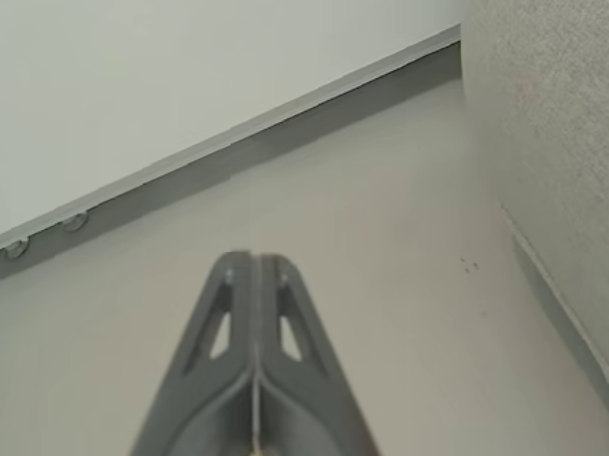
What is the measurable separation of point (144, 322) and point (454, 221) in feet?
1.116

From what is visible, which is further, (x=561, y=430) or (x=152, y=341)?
(x=152, y=341)

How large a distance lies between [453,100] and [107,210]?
459mm

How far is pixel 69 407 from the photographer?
2.249ft

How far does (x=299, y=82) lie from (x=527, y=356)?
369mm

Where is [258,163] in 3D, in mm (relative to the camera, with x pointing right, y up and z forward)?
(-57, 79, 829)

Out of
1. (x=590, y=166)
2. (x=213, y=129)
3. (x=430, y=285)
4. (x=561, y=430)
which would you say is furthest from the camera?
(x=213, y=129)

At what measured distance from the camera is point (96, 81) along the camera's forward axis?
68.7 centimetres

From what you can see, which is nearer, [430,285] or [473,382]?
[473,382]

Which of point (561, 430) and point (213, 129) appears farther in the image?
point (213, 129)

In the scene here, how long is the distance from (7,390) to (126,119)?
335mm

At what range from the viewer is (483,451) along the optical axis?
51.8 cm

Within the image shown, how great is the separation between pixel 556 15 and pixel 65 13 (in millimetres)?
476

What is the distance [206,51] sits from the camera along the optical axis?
0.693m

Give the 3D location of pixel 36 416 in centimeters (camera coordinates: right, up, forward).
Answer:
(-28.5, -20.2, 69.2)

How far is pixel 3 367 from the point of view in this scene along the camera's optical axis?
760 millimetres

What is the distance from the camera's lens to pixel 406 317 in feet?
2.017

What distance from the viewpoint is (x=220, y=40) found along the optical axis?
0.688m

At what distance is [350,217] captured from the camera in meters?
0.717

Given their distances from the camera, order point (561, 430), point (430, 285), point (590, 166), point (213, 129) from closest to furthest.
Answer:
1. point (590, 166)
2. point (561, 430)
3. point (430, 285)
4. point (213, 129)

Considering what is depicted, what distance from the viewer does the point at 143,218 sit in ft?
2.765

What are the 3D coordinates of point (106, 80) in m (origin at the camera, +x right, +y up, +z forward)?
(-0.209, 0.156, 0.690)

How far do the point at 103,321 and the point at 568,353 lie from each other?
0.476m
